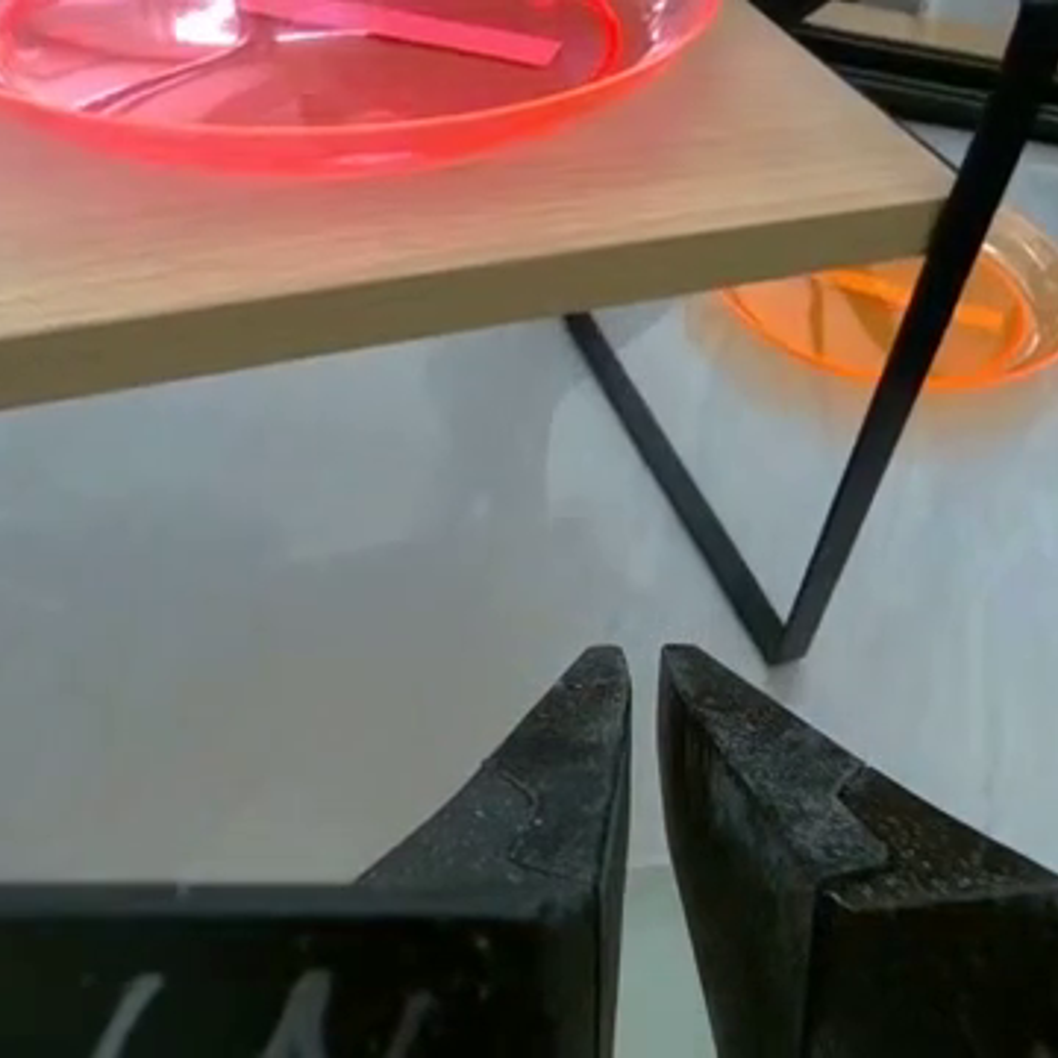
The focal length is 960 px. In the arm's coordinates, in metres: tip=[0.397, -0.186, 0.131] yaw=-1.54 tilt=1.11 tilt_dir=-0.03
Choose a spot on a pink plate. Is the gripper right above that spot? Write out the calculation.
Pink plate: pixel (268, 86)
Going straight down, the gripper lands at: (537, 1044)
Gap right in the image ≈ -0.065 m
Gap up in the image ≈ 0.116 m
Image right, in the arm's axes = (cos(yaw), sin(yaw)) = (cos(-1.54), sin(-1.54)) = (0.031, -1.000)
Image up, in the arm's axes = (-sin(yaw), cos(yaw)) = (1.000, 0.031)
Move = gap right · image right + gap up · image up = -0.065 · (0.031, -1.000) + 0.116 · (1.000, 0.031) = (0.114, 0.069) m
New position = tip + move = (0.397, -0.186) + (0.114, 0.069) = (0.511, -0.117) m
Length of the move = √(0.114² + 0.069²) = 0.133 m
Lined up (within 0.02 m)? 0.133 ≥ 0.02, so no
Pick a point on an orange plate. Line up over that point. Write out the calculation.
Orange plate: pixel (830, 312)
Going straight down, the gripper lands at: (537, 1044)
Gap right in the image ≈ 0.113 m
Gap up in the image ≈ 0.274 m
Image right, in the arm's axes = (cos(yaw), sin(yaw)) = (cos(-1.54), sin(-1.54)) = (0.031, -1.000)
Image up, in the arm's axes = (-sin(yaw), cos(yaw)) = (1.000, 0.031)
Move = gap right · image right + gap up · image up = 0.113 · (0.031, -1.000) + 0.274 · (1.000, 0.031) = (0.278, -0.105) m
New position = tip + move = (0.397, -0.186) + (0.278, -0.105) = (0.675, -0.291) m
Length of the move = √(0.278² + (-0.105)²) = 0.297 m
Lined up before moving (within 0.02 m)? 0.297 ≥ 0.02, so no
